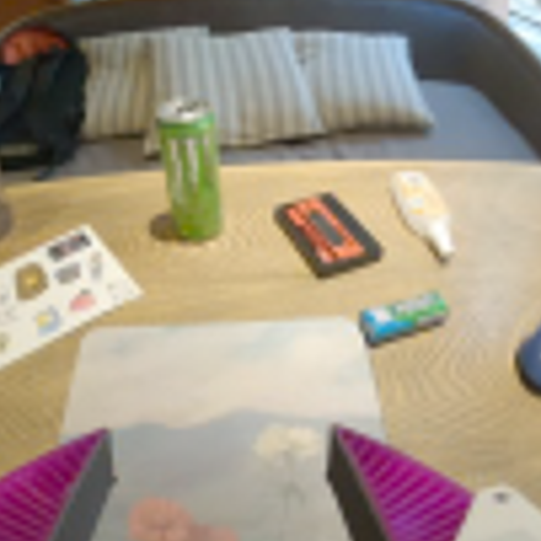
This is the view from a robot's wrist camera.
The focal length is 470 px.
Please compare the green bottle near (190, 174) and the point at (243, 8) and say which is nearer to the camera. the green bottle near (190, 174)
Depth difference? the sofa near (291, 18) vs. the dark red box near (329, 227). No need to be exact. approx. 831 mm
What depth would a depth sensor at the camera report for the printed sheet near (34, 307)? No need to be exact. approx. 452 mm
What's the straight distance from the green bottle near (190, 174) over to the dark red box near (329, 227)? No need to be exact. approx. 164 mm
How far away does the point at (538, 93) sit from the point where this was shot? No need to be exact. approx. 1098 mm
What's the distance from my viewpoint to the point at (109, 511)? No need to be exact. approx. 300 mm
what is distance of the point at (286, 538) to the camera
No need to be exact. approx. 290 mm
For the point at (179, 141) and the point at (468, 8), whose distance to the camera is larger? the point at (468, 8)
